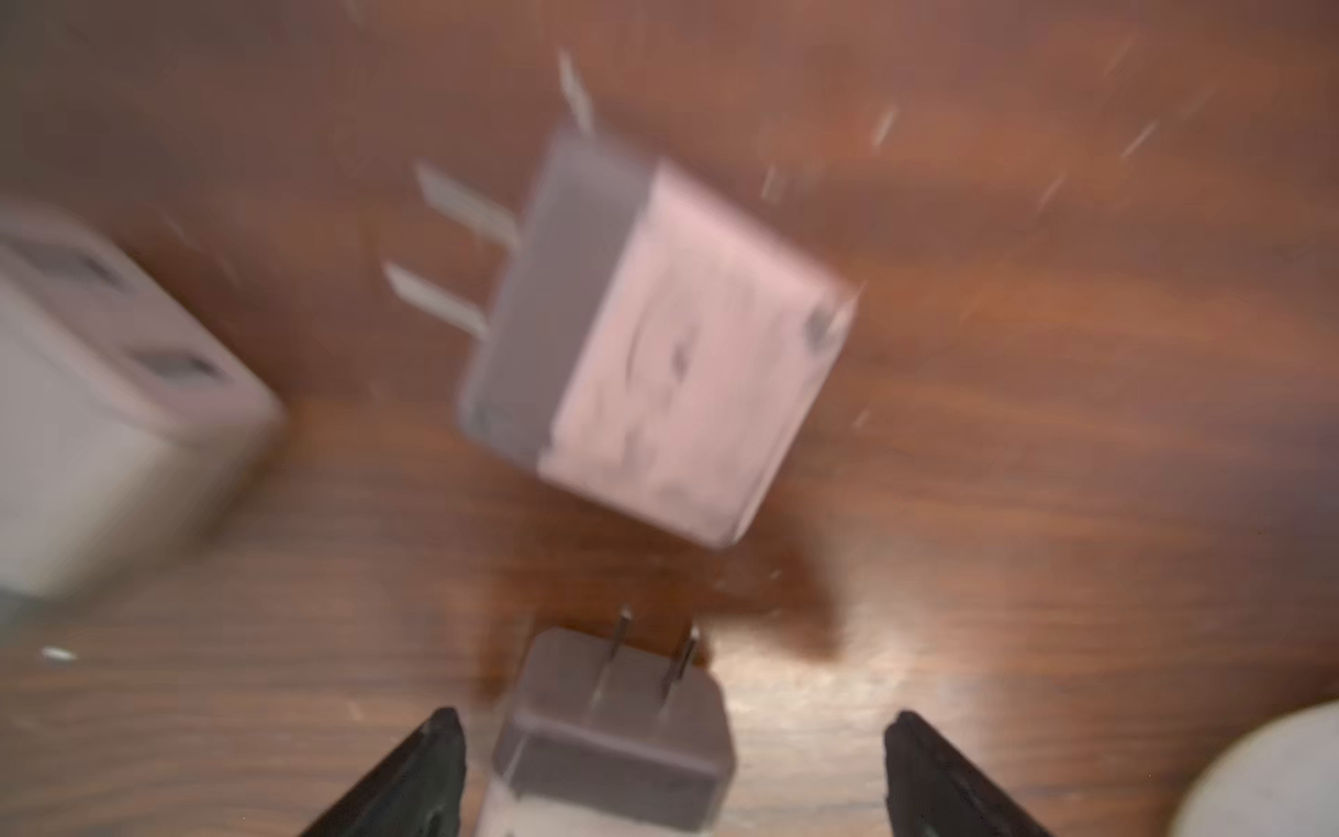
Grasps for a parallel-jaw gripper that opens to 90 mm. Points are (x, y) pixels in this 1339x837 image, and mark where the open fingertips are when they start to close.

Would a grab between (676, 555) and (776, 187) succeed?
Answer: Yes

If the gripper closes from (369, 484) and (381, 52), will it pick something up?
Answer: No

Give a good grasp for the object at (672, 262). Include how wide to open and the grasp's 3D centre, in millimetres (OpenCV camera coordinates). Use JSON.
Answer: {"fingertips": [[465, 257], [815, 438]], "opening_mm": 66, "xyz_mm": [-3, -14, 81]}

